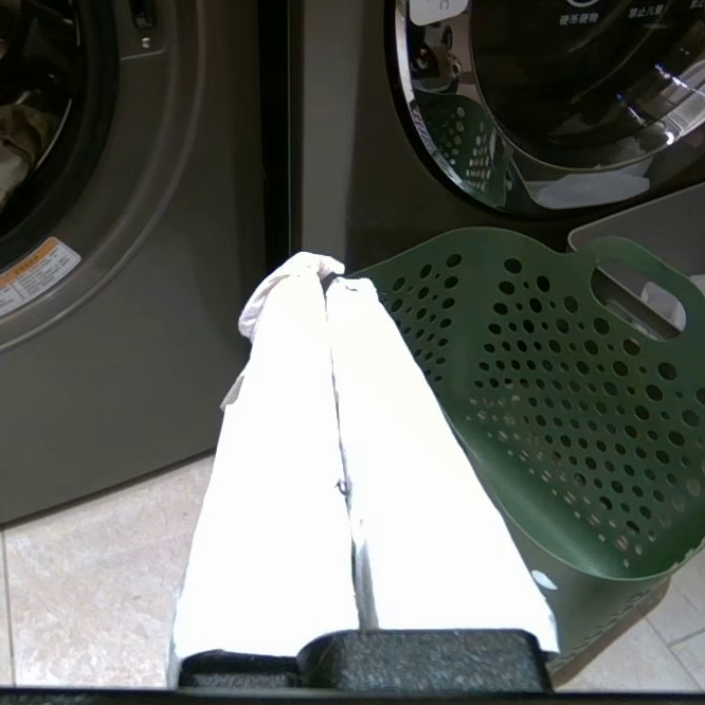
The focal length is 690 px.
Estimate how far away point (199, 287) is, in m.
0.702
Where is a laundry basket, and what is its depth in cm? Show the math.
Pixel: (628, 444)
Edges: (517, 234), (680, 563)
Size in the image = sqrt((680 - 517)^2 + (563 - 234)^2) = 367 px
Real size ≈ 35.1 cm
Distance from the camera = focal length * real size / size in the image = 690 * 35.1 / 367 = 66.0 cm
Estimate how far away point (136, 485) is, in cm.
87.5
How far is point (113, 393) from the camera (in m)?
0.748
